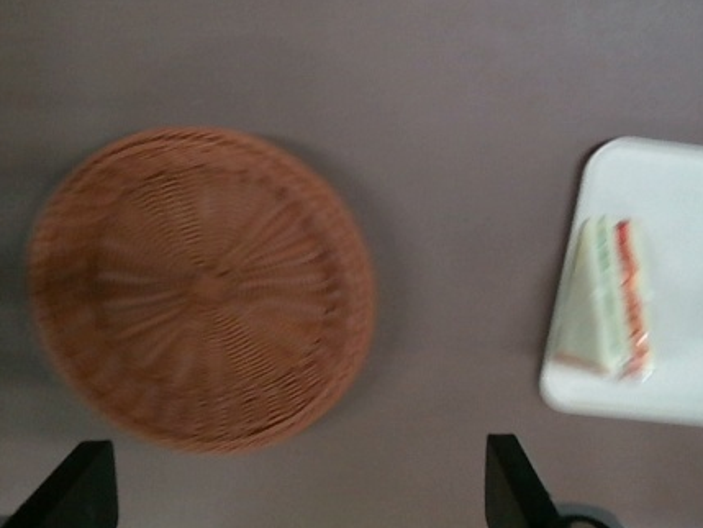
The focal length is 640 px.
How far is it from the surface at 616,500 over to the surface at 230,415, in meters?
About 0.408 metres
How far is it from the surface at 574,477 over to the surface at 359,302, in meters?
About 0.312 metres
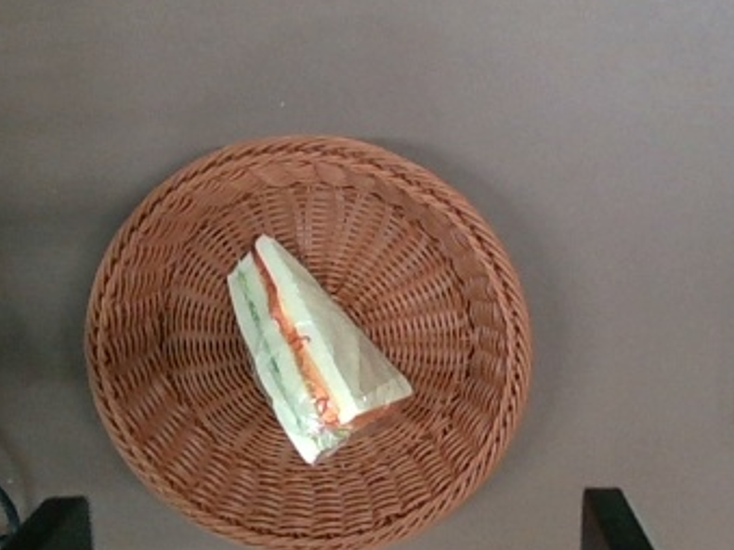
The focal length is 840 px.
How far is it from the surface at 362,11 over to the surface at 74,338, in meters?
About 0.312 metres
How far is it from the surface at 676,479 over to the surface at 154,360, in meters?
About 0.397 metres
